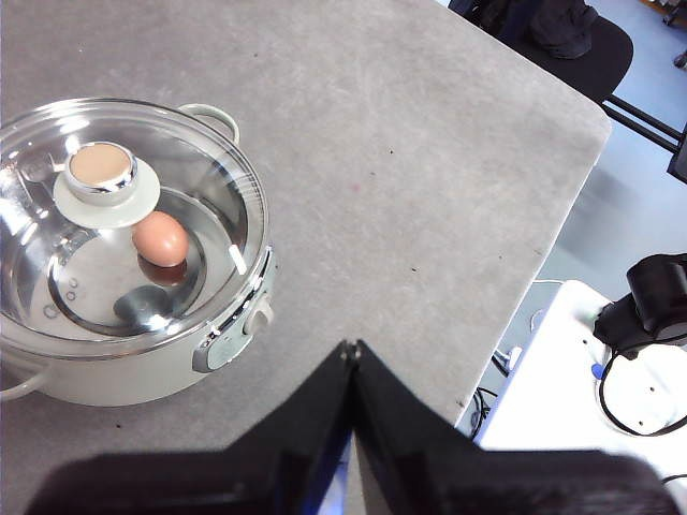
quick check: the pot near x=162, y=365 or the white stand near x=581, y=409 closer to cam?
the pot
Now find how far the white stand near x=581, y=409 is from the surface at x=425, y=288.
21.1cm
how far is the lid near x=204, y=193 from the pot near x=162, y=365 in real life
18.4cm
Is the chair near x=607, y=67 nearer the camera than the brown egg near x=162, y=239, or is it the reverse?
the brown egg
